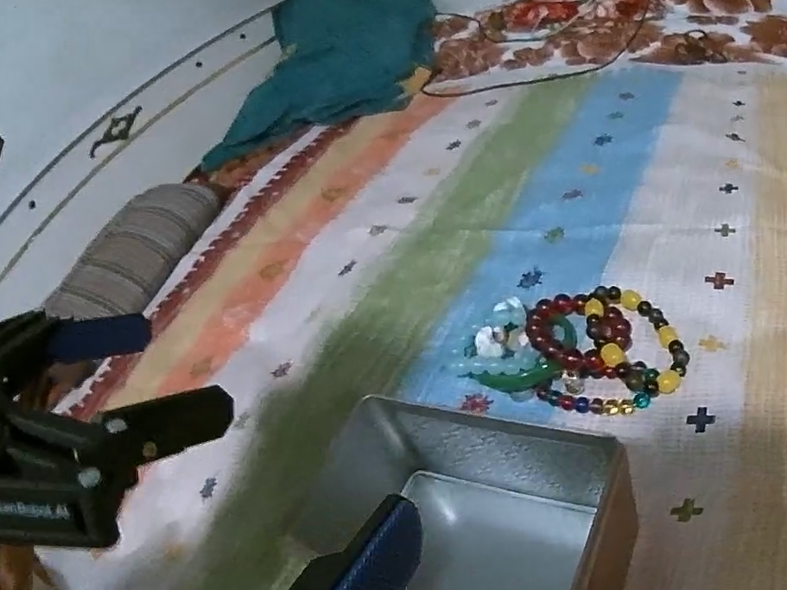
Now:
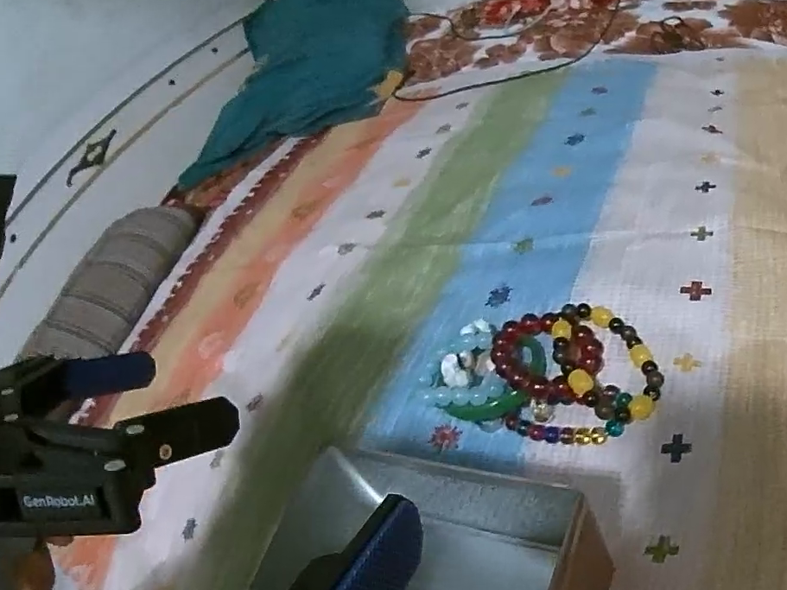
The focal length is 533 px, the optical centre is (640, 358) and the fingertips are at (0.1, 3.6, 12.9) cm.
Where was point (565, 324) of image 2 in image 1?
[597, 303]
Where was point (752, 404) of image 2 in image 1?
[771, 385]
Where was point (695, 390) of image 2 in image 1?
[719, 369]
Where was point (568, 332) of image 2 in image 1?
[600, 310]
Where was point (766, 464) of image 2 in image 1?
[784, 438]
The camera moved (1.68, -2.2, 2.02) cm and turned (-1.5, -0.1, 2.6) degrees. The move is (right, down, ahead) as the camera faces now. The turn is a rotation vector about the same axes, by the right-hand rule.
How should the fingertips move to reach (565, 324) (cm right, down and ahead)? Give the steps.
Same point in image 1: (597, 303)
Lens distortion: small
With the camera's turn undone = (597, 303) rotated by (1.5, 0.1, -2.6) degrees = (595, 291)
Parallax in y = 291 - 324 = -33 px
Pixels from centre = 291 - 358 = -67 px
Depth = (focal length * move down - pixels from centre * move ahead) / parallax = (533 * (-2.2) - (-67) * 2.02) / (-33) = (-1172.6 - (-135.34)) / (-33) = -1037.26 / (-33) = 31.4 cm
Right of the camera = (x - centre x) * depth / focal length = (565 - 640) * 31.4 / 533 = -4.4 cm
Down from the camera = (y - centre y) * depth / focal length = (324 - 358) * 31.4 / 533 = -2.0 cm
From the fingertips = (right, down, depth) - fingertips = (-4.4, -2.0, 31.4) - (0.1, 3.6, 12.9) = (-4.5, -5.6, 18.5) cm
Would the fingertips close on that exact spot? no
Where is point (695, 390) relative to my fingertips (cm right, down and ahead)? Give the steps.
Same point in image 1: (719, 369)
Lens distortion: small
With the camera's turn undone = (719, 369) rotated by (1.5, 0.1, -2.6) degrees = (720, 351)
Parallax in y = 351 - 390 = -39 px
Pixels from centre = 351 - 358 = -7 px
Depth = (focal length * move down - pixels from centre * move ahead) / parallax = (533 * (-2.2) - (-7) * 2.02) / (-39) = (-1172.6 - (-14.14)) / (-39) = -1158.46 / (-39) = 29.7 cm
Right of the camera = (x - centre x) * depth / focal length = (695 - 640) * 29.7 / 533 = 3.1 cm
Down from the camera = (y - centre y) * depth / focal length = (390 - 358) * 29.7 / 533 = 1.8 cm
From the fingertips = (right, down, depth) - fingertips = (3.1, 1.8, 29.7) - (0.1, 3.6, 12.9) = (3.0, -1.8, 16.8) cm
Would the fingertips close on that exact spot? no
